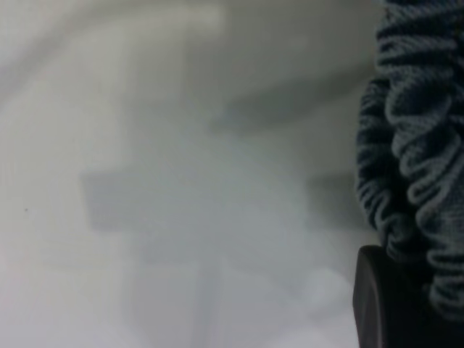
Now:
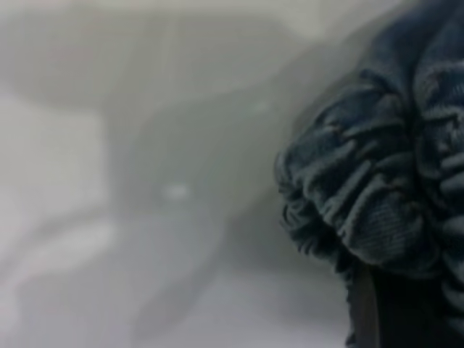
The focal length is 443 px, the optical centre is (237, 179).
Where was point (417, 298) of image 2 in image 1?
on the gripper
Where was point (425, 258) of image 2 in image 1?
moved
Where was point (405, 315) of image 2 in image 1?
on the gripper
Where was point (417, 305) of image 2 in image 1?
on the gripper
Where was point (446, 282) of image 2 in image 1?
on the gripper
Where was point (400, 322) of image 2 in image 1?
on the gripper
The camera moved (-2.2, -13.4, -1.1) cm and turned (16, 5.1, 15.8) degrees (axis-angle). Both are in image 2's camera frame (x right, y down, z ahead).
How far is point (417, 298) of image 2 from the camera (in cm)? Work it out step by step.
Same point in image 1: it moves with the camera, so can't triangulate
Estimated depth: about 10.2 cm
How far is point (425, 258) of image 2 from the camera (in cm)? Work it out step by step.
Same point in image 1: it moved, so can't triangulate
Estimated depth: about 11.2 cm
